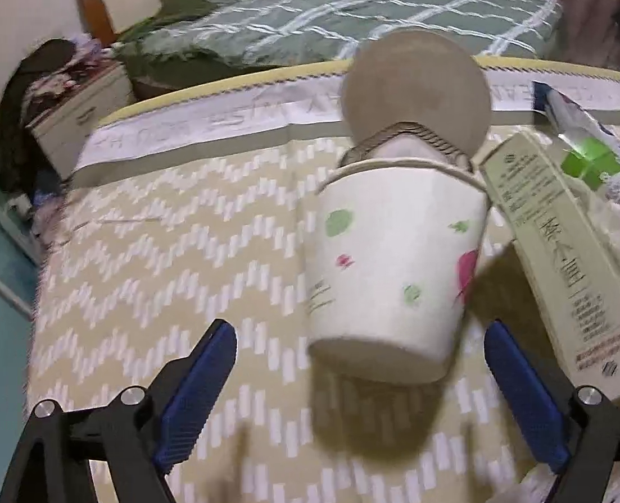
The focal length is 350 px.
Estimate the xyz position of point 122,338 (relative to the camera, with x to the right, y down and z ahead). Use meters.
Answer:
(-0.109, 0.050, 0.173)

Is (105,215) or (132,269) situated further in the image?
(105,215)

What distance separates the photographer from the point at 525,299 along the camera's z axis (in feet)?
0.49

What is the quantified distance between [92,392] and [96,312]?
5.2cm

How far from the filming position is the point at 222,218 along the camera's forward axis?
0.707 feet

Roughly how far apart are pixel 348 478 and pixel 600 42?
10.136 feet

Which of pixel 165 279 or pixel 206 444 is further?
pixel 165 279

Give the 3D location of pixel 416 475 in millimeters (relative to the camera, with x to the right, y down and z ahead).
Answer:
(40, 92, 115)

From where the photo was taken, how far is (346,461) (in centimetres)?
12.3

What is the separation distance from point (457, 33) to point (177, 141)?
3.049 feet

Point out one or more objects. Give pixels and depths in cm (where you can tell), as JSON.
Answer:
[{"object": "white paper cup", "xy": [393, 269], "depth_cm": 9.9}, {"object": "pale green carton", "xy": [562, 269]}, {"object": "toothpaste tube", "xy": [584, 134], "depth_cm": 15.0}, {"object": "zigzag-patterned table", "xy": [163, 269], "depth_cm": 19.8}]

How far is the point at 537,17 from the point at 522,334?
150.9cm

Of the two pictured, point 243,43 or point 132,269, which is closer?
point 132,269

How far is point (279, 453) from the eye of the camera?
129 millimetres

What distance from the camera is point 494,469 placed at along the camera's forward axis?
108 millimetres

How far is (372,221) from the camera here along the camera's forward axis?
10.5cm

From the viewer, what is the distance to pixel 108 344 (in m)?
0.17

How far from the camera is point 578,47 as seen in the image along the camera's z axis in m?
1.72
